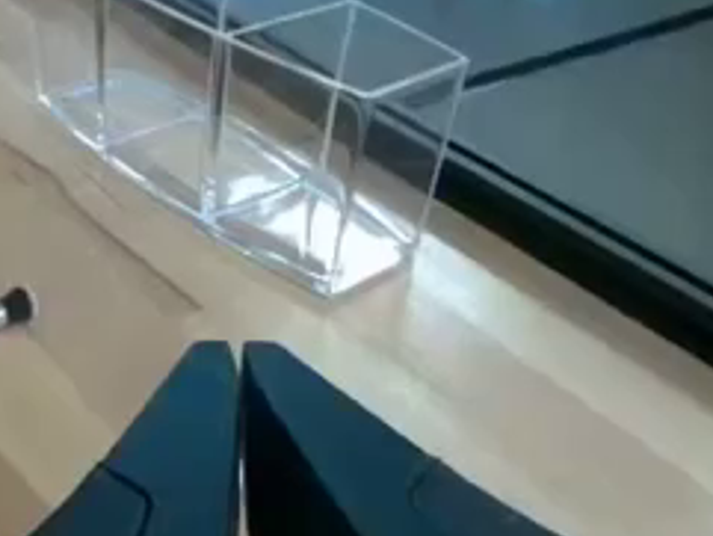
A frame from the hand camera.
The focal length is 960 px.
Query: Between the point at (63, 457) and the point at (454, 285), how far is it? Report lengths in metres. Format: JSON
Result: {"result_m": 0.161}
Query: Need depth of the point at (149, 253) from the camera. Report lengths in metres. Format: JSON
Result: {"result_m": 0.344}
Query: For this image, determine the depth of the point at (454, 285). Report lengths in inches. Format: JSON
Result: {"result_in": 14.3}
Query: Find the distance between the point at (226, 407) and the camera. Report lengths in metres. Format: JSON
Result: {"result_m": 0.086}
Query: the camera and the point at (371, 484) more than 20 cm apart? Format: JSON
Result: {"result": false}
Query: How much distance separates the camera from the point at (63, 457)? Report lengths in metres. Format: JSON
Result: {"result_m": 0.260}
